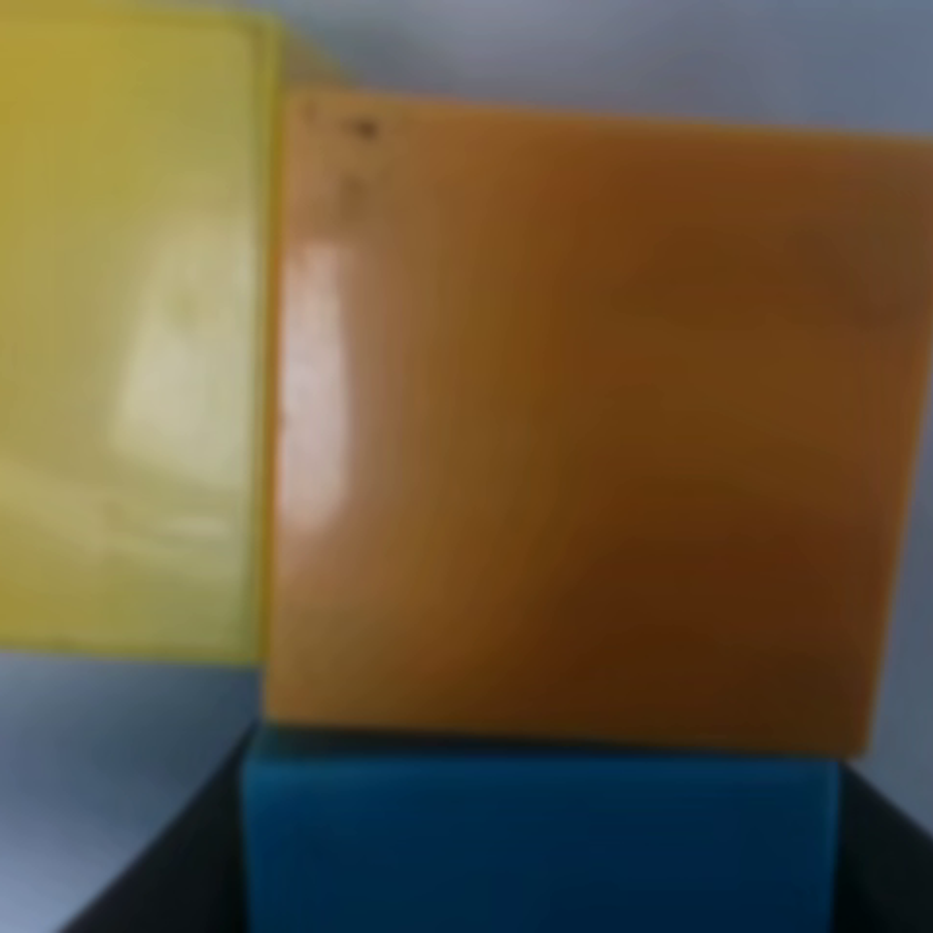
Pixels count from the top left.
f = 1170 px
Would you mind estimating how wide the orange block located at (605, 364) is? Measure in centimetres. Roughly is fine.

Close to 4 cm.

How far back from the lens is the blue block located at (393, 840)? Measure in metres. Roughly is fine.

0.09 m.

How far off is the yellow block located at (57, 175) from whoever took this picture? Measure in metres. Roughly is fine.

Around 0.08 m.

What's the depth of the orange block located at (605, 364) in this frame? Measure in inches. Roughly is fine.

Close to 3 in.

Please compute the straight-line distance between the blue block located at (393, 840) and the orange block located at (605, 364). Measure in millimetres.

They're about 40 mm apart.

